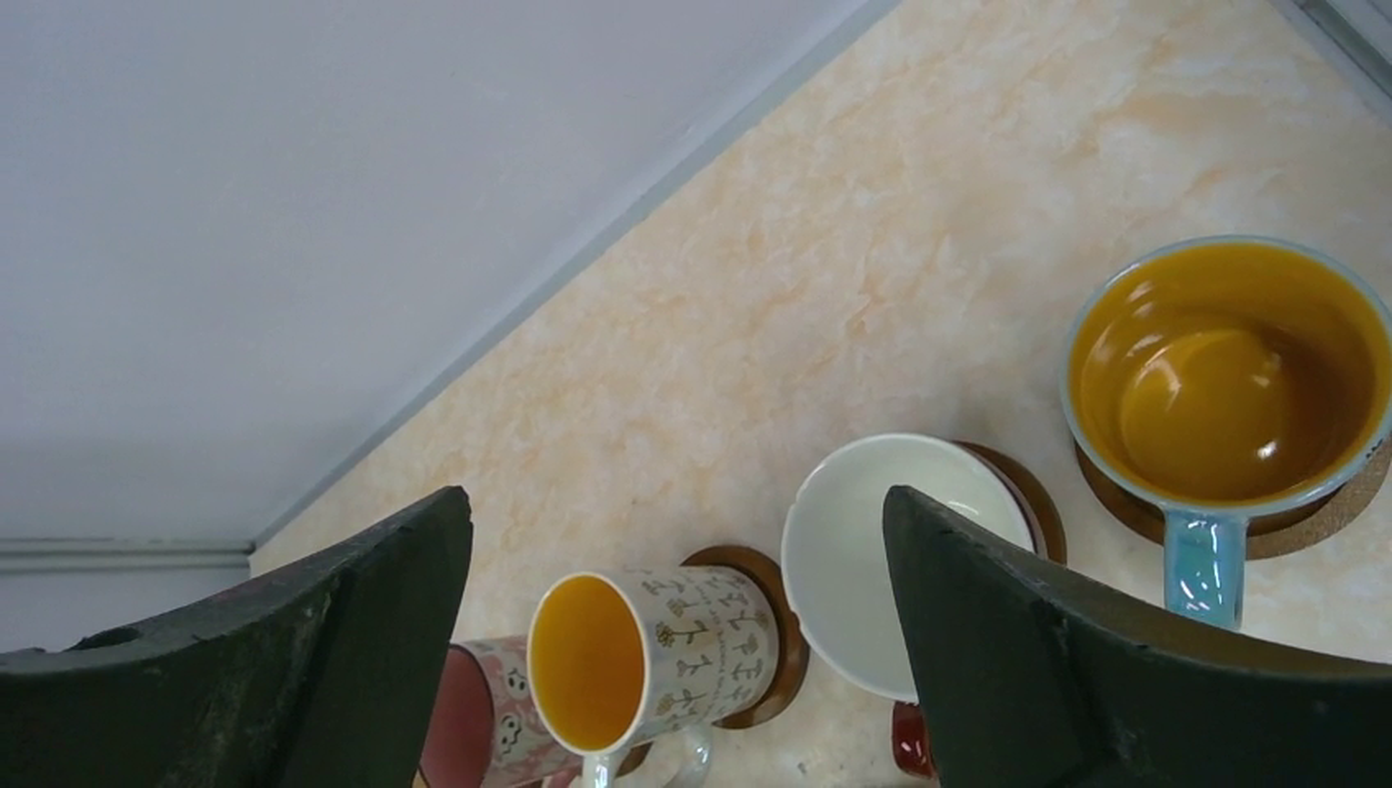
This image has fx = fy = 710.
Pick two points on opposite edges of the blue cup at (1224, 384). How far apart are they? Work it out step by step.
Real size: about 8.6 cm
Edge pixels: (1137, 497), (1325, 256)
Size in pixels = sqrt((1325 - 1137)^2 + (497 - 256)^2) = 306 px
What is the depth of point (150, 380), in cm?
61.8
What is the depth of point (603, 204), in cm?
58.2
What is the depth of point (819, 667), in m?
0.410
